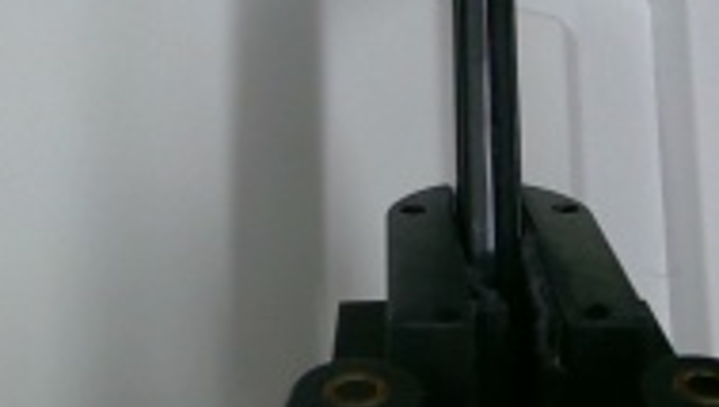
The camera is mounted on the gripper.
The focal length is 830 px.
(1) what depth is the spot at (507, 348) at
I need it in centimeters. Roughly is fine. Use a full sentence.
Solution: Along the camera's viewing axis, the spot at (507, 348) is 9 centimeters out.
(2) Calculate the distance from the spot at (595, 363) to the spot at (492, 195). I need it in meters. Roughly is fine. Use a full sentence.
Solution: A straight line from the spot at (595, 363) to the spot at (492, 195) would be 0.03 meters long.
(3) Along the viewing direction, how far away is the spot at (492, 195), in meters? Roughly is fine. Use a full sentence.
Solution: From the lens, the spot at (492, 195) is about 0.10 meters away.
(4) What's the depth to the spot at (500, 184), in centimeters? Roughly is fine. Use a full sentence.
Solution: The spot at (500, 184) has a depth from the camera of 10 centimeters.
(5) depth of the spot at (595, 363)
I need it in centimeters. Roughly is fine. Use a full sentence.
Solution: The camera sees the spot at (595, 363) at a depth of 8 centimeters.
